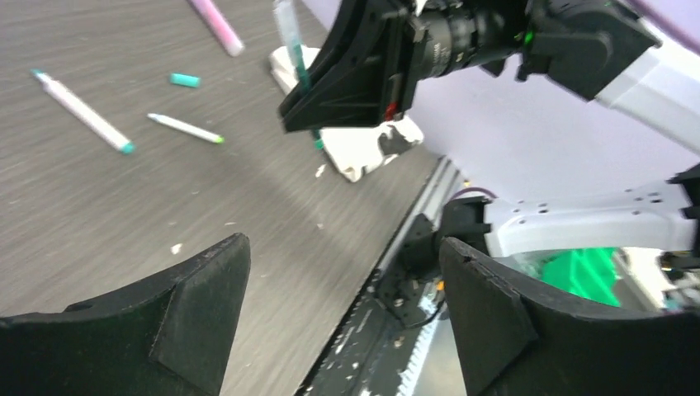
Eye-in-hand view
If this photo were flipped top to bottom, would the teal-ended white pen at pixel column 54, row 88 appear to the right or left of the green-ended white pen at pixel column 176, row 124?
left

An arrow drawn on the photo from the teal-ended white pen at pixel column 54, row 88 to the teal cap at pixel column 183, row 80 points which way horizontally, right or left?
right

